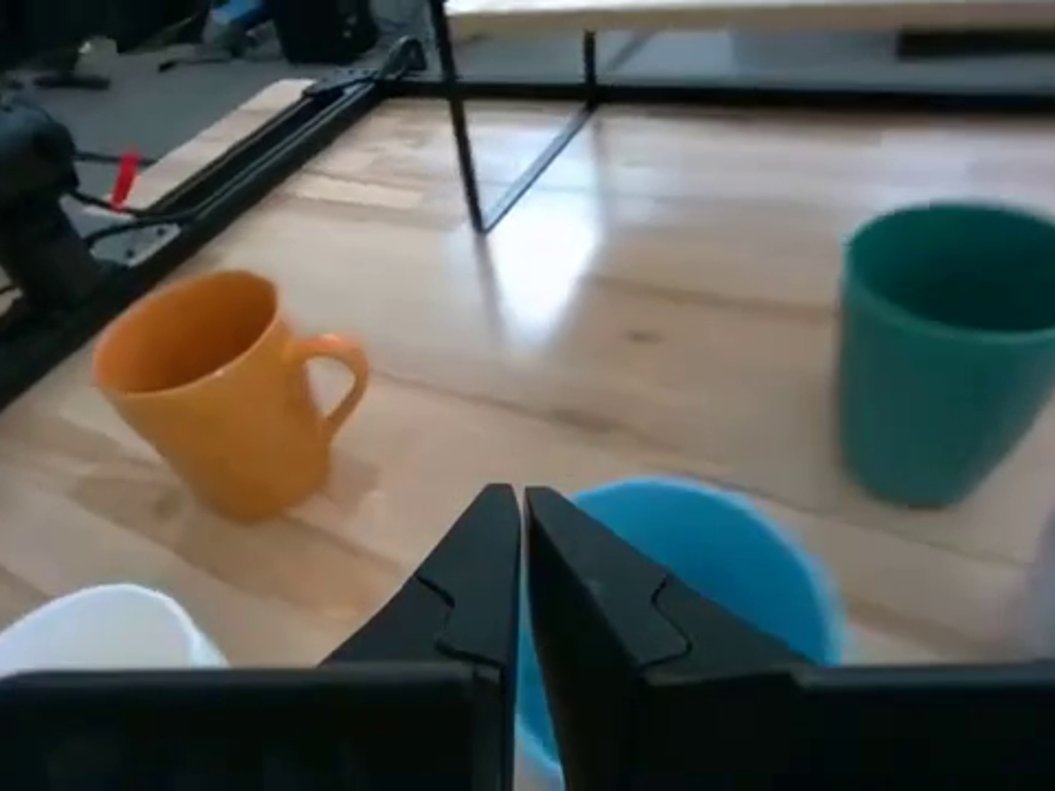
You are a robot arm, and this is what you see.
Does the orange mug at column 220, row 396 fit in 7 in of space side to side? (Y/N) -> Y.
What's the end-to-end length of the orange mug at column 220, row 396, in inches? Tell me briefly. -> About 4.6 in, I think.
How far is the light blue mug at column 715, row 574 from me, looking through this camera, in inches? Tell me briefly. -> Estimated at 8.3 in.
Depth estimate for the orange mug at column 220, row 396, please. Give it in inches. Tell me briefly. -> That's 11.4 in.
Find the distance between the orange mug at column 220, row 396 and the light blue mug at column 715, row 574. Give it in inches. Tell me briefly. -> Around 7.8 in, point to point.
